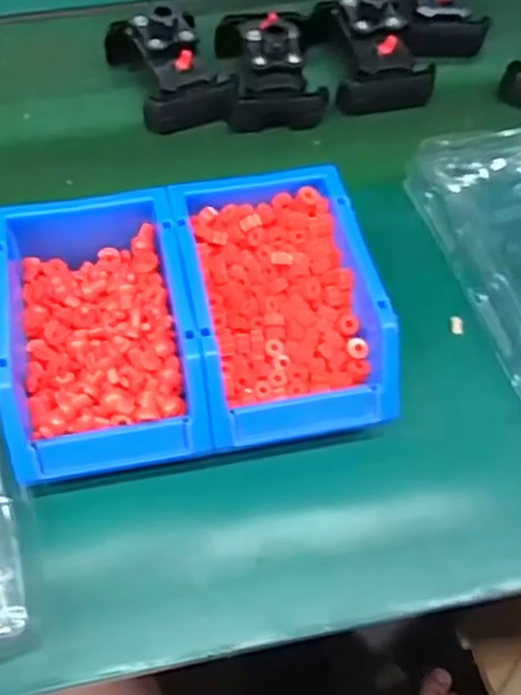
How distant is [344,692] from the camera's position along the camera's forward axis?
3.416ft

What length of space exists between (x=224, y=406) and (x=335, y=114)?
370mm

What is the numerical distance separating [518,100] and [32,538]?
593 millimetres

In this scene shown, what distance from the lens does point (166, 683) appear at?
1044mm

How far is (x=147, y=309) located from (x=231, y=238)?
81mm

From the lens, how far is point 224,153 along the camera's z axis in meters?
0.652

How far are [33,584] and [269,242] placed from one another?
27.6cm

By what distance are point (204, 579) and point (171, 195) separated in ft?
0.841

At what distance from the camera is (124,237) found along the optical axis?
1.643ft

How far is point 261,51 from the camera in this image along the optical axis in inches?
24.58

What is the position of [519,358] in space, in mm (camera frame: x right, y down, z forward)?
(180, 9, 500)

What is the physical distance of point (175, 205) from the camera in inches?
18.38

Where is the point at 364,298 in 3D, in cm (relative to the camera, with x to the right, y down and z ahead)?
(6.5, -3.1, 45.2)

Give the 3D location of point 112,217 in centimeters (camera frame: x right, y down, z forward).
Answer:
(-11.0, -9.4, 49.4)

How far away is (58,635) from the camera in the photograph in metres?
0.386

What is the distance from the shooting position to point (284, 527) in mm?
440

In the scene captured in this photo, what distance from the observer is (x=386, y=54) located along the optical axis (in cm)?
65.2

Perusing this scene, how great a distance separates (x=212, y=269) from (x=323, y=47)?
0.369m
